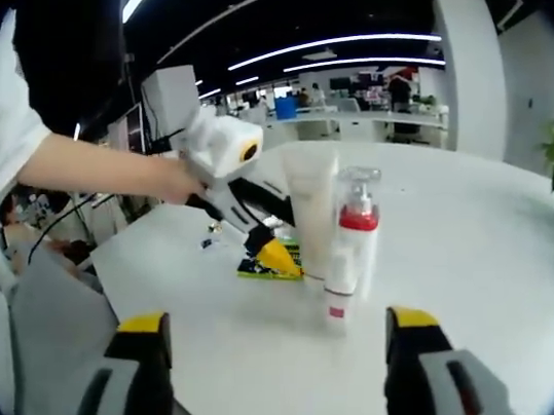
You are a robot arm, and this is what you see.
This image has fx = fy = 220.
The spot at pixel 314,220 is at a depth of 216 millimetres.
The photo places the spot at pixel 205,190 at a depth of 228 millimetres.
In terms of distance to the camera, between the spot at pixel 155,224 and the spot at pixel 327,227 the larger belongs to the spot at pixel 155,224.
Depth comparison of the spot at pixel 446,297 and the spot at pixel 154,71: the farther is the spot at pixel 154,71.
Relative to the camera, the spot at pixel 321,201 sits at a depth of 204 millimetres.
